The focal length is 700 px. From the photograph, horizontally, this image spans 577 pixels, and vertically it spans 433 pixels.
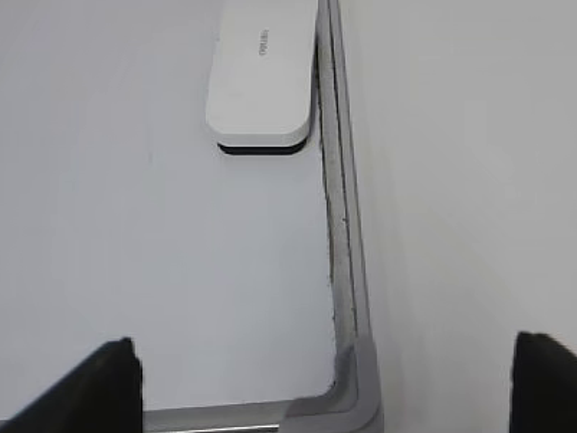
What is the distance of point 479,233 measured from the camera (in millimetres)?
387

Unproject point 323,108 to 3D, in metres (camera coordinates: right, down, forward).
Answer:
(0.022, -0.068, 0.448)

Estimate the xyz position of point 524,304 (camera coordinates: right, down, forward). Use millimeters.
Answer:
(122, 45, 358)

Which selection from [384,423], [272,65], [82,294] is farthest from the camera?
[272,65]

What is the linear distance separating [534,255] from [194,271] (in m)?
0.18

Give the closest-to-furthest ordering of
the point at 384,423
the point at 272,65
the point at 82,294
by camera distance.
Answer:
the point at 384,423 < the point at 82,294 < the point at 272,65

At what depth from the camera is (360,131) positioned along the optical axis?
442 mm

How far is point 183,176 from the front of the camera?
42.9cm

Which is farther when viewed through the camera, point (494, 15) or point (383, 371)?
point (494, 15)

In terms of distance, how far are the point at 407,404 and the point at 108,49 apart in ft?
1.07

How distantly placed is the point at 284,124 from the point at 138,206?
3.90 inches

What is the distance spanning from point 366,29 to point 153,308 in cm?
25.3

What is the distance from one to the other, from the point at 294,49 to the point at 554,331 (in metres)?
0.25

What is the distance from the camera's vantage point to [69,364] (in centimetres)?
36.1

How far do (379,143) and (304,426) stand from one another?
0.618 feet

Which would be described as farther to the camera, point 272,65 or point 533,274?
point 272,65

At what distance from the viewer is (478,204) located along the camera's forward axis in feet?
1.31

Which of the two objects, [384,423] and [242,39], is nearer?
[384,423]

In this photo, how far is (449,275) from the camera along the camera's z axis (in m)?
0.37

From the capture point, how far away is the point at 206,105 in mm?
447

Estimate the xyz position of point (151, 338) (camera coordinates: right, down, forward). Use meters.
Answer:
(-0.070, 0.063, 0.365)

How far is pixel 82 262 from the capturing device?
15.66 inches

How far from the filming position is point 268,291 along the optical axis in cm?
37.1
